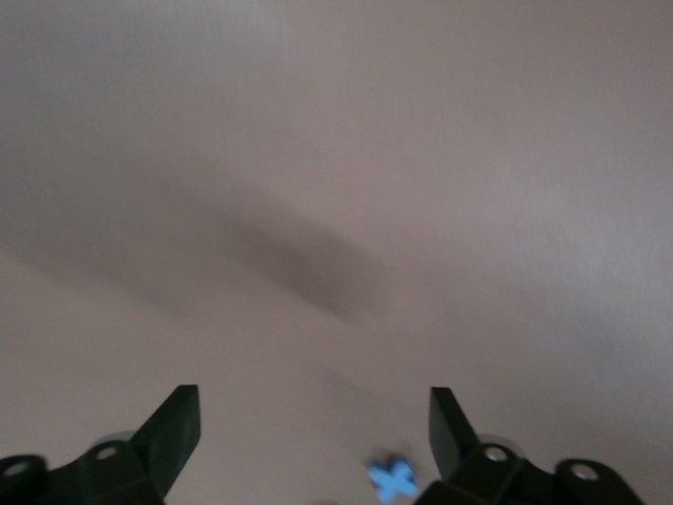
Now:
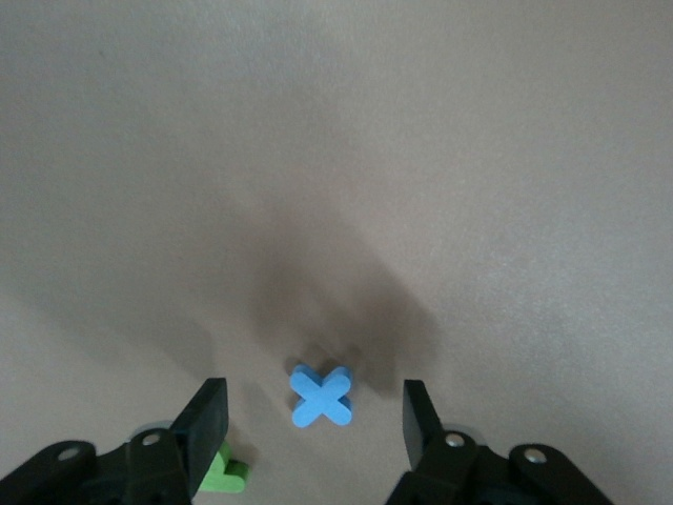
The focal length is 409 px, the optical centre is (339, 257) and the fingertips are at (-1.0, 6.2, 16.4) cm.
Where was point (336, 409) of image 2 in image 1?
[406, 486]
